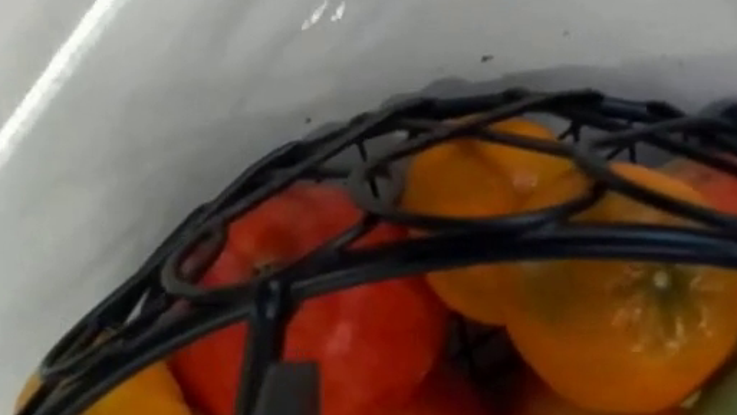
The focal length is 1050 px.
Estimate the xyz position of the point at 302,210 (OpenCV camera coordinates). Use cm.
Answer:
(-1.6, 0.1, 25.6)

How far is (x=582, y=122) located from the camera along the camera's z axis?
27.8 centimetres

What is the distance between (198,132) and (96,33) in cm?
3.8

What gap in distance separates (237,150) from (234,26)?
0.039 meters

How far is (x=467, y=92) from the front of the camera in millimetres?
290

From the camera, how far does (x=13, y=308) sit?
1.136 ft

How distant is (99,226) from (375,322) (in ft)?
0.384

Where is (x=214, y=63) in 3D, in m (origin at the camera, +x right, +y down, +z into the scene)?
(-0.041, -0.038, 0.289)

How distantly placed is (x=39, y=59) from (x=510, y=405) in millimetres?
160

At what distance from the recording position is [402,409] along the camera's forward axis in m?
0.269

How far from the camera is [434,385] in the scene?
0.911 feet

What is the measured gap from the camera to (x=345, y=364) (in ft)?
0.803

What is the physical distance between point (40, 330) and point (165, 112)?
0.329 ft

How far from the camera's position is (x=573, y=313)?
227 mm

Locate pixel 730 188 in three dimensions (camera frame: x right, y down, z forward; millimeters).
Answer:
(88, -4, 254)

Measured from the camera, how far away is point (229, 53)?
28.7 cm

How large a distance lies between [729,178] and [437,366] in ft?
0.291

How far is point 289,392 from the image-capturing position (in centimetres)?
14.2
